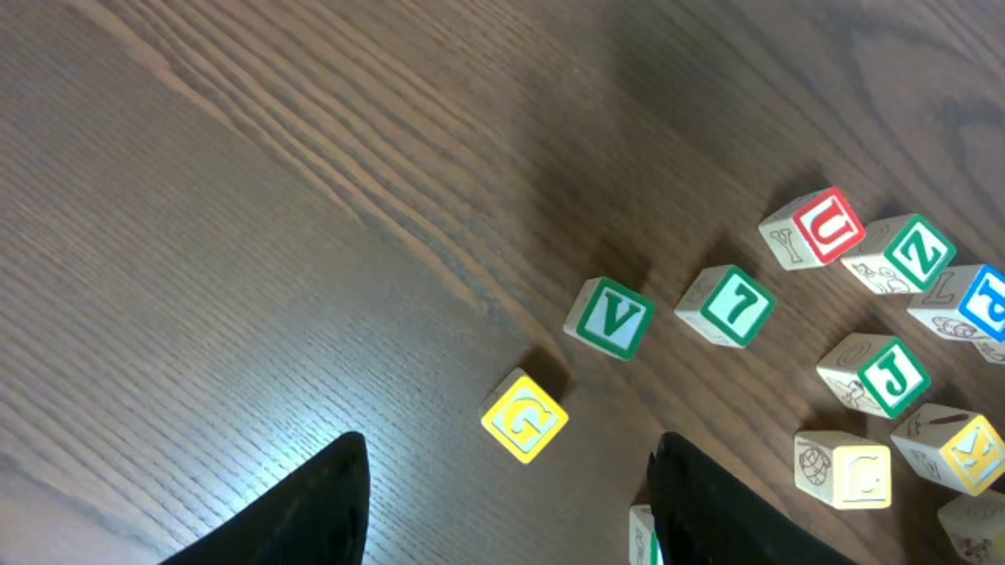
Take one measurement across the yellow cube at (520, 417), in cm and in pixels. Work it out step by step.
Actual size ≈ 3.0 cm
Edge pixels: (499, 440), (544, 392)
Size in the image = √((544 - 499)² + (440 - 392)²) = 66 px
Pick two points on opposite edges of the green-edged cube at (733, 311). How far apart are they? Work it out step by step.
Actual size ≈ 3.9 cm
Edge pixels: (693, 282), (759, 330)
Size in the image = √((759 - 693)² + (330 - 282)²) = 82 px
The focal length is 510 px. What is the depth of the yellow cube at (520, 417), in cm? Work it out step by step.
Depth = focal length × actual size / size in the image = 510 × 3.0 / 66 = 23.2 cm
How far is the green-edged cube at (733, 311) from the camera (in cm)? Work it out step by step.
Depth = focal length × actual size / size in the image = 510 × 3.9 / 82 = 24.3 cm
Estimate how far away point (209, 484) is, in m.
0.248
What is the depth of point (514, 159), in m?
0.268
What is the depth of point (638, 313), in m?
0.239
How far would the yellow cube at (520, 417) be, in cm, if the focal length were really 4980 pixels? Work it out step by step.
Depth = focal length × actual size / size in the image = 4980 × 3.0 / 66 = 226.4 cm
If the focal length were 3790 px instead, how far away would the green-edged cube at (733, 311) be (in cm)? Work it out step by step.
Depth = focal length × actual size / size in the image = 3790 × 3.9 / 82 = 180.3 cm
